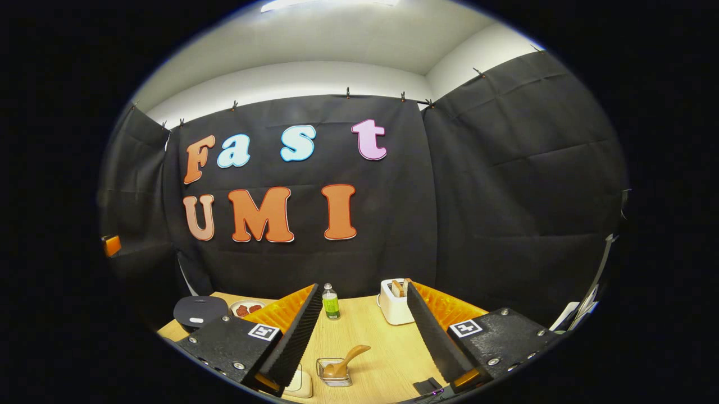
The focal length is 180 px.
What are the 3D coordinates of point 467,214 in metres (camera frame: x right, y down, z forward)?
(0.522, 0.046, 0.775)

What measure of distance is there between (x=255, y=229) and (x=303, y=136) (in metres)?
0.597

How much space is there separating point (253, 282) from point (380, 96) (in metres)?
1.463

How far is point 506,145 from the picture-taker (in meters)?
0.539

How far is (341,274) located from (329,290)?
0.788ft

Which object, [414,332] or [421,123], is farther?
[421,123]

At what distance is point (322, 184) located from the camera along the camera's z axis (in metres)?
0.852

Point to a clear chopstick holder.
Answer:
(344,382)

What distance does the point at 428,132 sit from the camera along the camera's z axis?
3.293 feet

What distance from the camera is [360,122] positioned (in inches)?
35.06

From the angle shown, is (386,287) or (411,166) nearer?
(386,287)

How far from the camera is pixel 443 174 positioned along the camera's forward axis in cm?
92.3

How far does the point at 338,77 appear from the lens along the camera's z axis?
1109 mm

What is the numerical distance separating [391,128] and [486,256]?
0.904m

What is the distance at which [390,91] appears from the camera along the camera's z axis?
4.044 ft

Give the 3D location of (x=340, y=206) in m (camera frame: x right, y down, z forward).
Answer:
(-0.099, 0.002, 0.861)

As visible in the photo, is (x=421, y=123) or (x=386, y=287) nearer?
(x=386, y=287)

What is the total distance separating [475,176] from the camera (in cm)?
72.6
